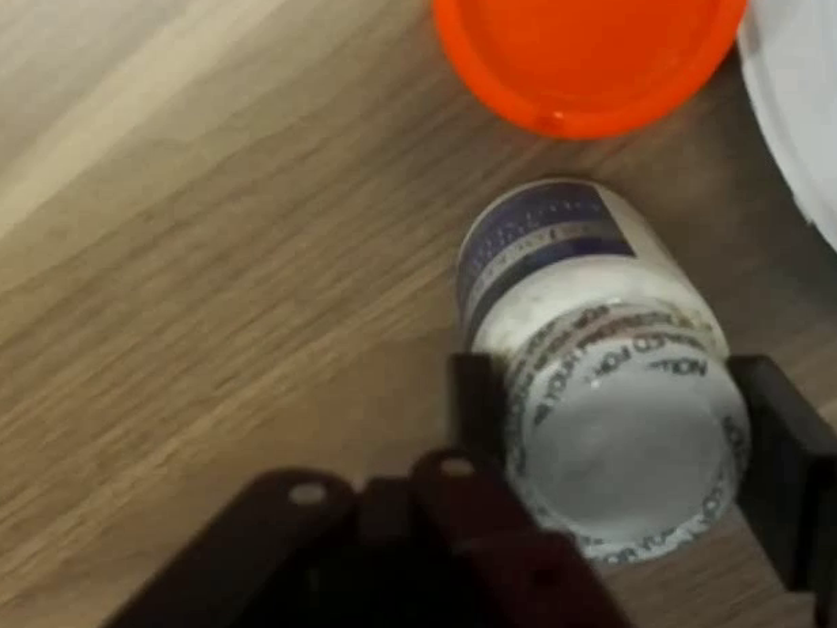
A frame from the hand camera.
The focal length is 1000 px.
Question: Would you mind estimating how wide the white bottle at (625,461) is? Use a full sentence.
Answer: The estimated width of the white bottle at (625,461) is 37 millimetres.

